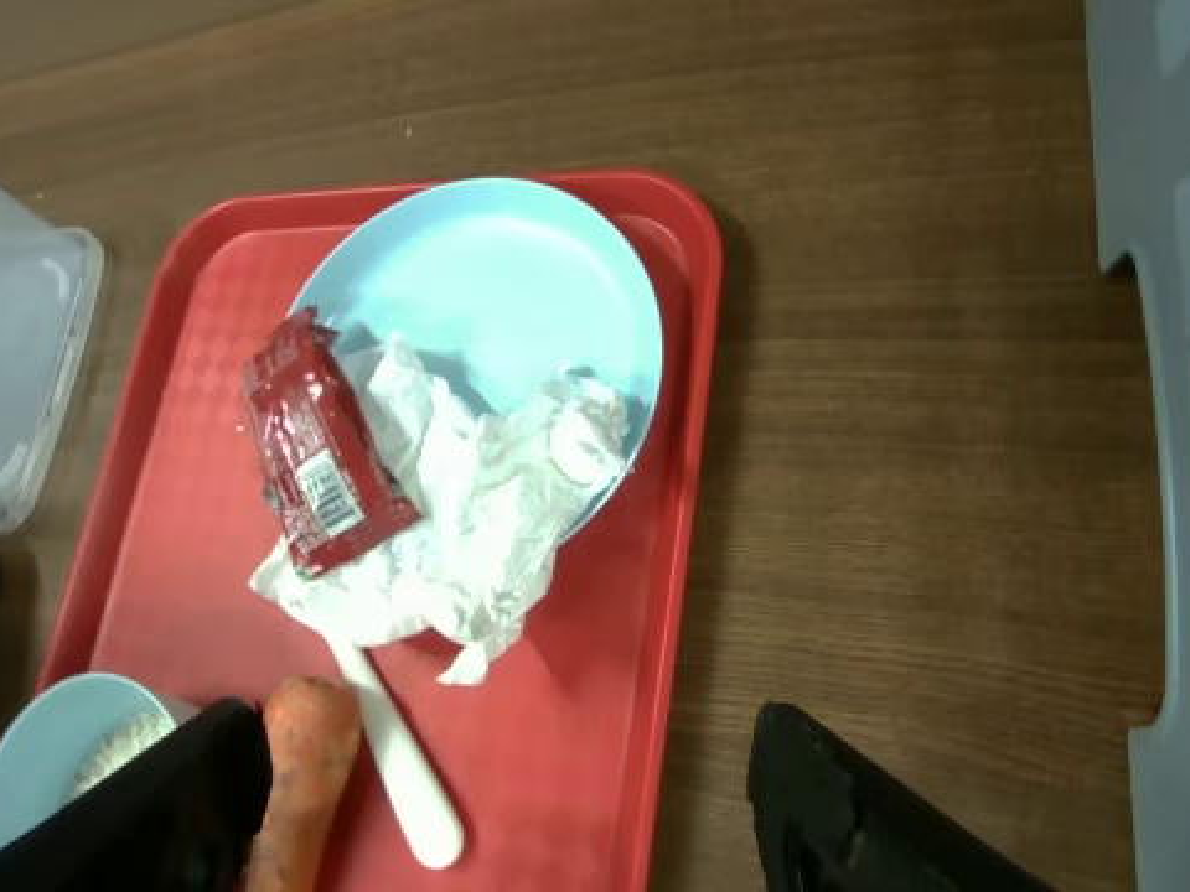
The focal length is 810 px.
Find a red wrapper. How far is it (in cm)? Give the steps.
Pixel: (330, 491)
Edge pixels: (263, 465), (362, 418)
Size in the image = √((362 - 263)² + (465 - 418)²) = 110 px
Physical size ≈ 4.6 cm
Depth = focal length × physical size / size in the image = 810 × 4.6 / 110 = 33.9 cm
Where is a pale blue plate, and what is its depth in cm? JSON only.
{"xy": [492, 271], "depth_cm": 36.7}
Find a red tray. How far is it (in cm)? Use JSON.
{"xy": [546, 739], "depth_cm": 30.3}
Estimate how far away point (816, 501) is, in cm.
29.3
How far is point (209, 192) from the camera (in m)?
0.466
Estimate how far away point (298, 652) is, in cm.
35.2
